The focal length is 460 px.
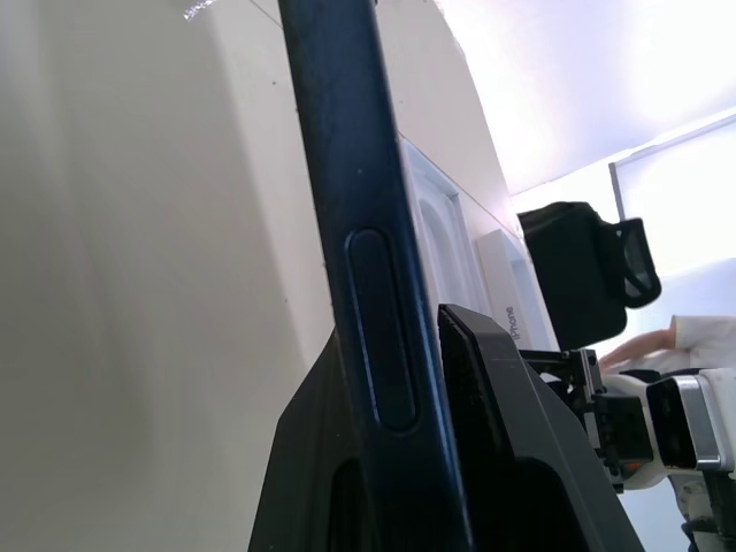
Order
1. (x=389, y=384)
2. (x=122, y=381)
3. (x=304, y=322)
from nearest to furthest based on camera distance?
(x=389, y=384)
(x=122, y=381)
(x=304, y=322)

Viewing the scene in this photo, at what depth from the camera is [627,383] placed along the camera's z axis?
25.6 cm

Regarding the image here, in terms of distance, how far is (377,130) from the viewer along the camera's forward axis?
54 millimetres

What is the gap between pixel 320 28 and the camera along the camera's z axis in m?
0.054

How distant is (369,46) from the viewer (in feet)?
0.179

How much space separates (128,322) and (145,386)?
0.019 meters

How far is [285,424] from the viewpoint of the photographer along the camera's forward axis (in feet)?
0.223

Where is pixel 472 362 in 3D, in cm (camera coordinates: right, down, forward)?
(1.6, 1.3, 6.9)

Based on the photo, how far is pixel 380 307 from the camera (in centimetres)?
5.5

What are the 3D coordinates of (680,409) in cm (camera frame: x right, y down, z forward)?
(15.0, 6.3, 21.8)

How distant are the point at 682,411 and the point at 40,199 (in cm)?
27.0

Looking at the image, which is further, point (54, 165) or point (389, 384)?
point (54, 165)

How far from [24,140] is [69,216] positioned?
2.3cm

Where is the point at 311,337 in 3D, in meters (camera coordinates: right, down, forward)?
(-0.025, 0.025, 0.195)

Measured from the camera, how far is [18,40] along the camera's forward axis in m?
0.130

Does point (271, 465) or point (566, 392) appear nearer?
point (271, 465)

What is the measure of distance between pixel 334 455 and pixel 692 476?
338mm

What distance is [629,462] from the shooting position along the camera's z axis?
23.9cm

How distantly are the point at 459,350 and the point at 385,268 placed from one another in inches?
1.00

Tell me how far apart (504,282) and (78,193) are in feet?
1.155

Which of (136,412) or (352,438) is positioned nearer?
(352,438)

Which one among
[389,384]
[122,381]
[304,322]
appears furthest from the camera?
[304,322]

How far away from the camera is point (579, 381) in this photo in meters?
0.258
